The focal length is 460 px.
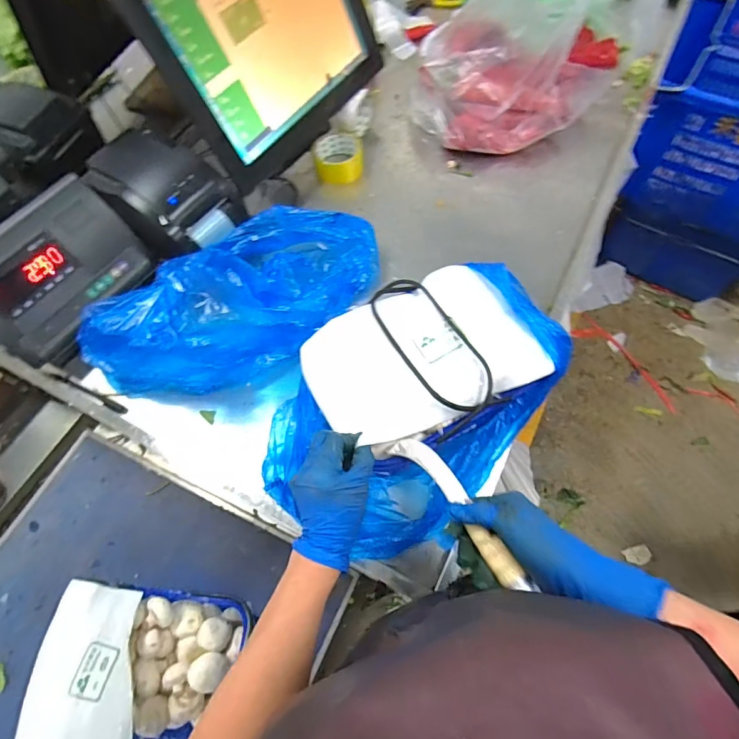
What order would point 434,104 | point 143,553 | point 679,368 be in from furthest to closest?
point 679,368, point 434,104, point 143,553

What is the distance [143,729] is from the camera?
0.59m

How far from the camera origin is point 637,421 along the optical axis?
1459mm

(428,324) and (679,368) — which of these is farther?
(679,368)

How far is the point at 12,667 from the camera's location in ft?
2.36

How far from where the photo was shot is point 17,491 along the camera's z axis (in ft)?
3.13

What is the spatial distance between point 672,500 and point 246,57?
153.2 centimetres

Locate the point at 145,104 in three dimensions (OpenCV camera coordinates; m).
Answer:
(-0.492, -0.582, 1.003)

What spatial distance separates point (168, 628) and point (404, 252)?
67.6 centimetres

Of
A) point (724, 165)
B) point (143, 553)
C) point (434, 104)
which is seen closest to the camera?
point (143, 553)

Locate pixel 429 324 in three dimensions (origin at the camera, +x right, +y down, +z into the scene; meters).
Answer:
(0.068, -0.051, 0.515)

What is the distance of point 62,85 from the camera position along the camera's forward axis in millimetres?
855

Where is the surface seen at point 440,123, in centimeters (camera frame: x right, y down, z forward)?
(13.7, -47.3, 87.9)

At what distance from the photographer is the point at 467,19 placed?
80.1 cm

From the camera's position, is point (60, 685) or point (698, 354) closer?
point (60, 685)

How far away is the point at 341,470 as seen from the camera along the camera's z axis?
427 mm

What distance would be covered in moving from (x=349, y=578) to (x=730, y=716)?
62.3cm

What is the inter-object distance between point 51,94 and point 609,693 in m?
1.09

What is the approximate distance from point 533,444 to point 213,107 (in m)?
1.25

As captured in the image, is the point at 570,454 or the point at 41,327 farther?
the point at 570,454

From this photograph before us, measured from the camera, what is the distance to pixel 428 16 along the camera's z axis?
1090mm

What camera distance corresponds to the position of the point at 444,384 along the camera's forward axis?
49.1cm

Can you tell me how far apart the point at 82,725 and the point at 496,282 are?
70.2 centimetres
